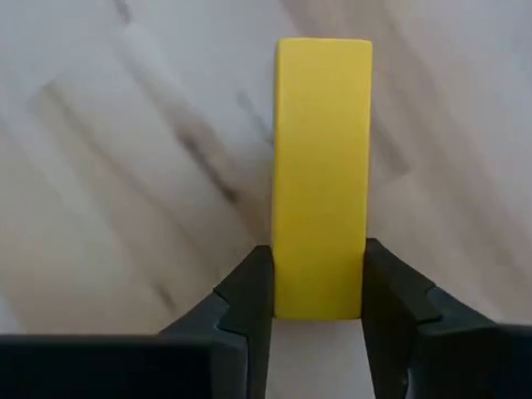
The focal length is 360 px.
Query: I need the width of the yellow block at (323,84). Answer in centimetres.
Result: ~2.3 centimetres.
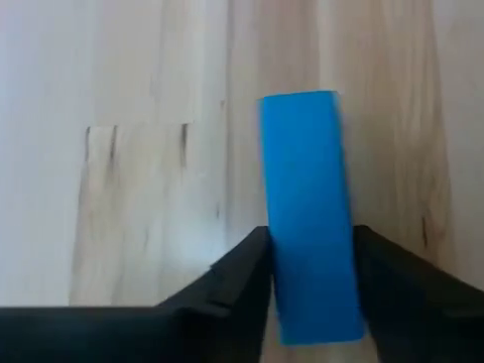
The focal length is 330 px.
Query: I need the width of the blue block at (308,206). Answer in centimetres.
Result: ~2.3 centimetres.
